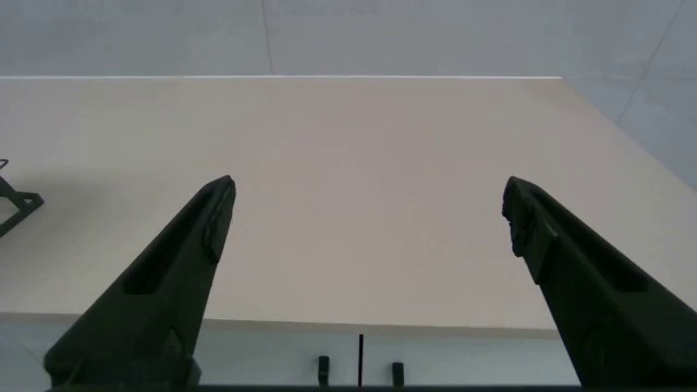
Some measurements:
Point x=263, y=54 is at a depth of 76.8 centimetres.
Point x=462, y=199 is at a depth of 45.4 centimetres.
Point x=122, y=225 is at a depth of 42.1 centimetres.
